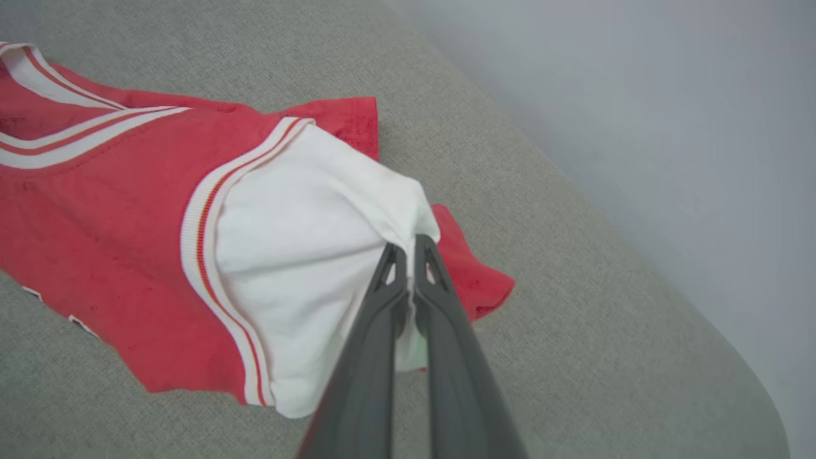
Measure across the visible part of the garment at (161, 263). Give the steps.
Real size ≈ 17.8 cm
Endpoints: (143, 384), (188, 97)
Size in the image = √((188 − 143)² + (384 − 97)²) = 291 px
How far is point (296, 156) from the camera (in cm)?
13.5
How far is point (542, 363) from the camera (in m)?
0.218
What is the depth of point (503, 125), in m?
0.295
